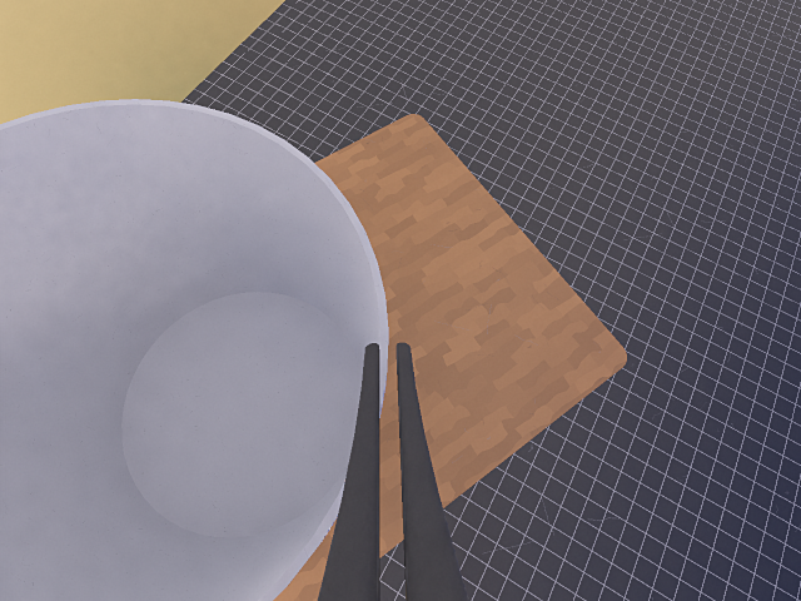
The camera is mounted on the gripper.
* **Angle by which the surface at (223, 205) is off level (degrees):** 87
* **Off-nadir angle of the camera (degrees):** 20
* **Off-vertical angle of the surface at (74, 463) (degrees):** 7
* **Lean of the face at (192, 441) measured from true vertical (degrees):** 90
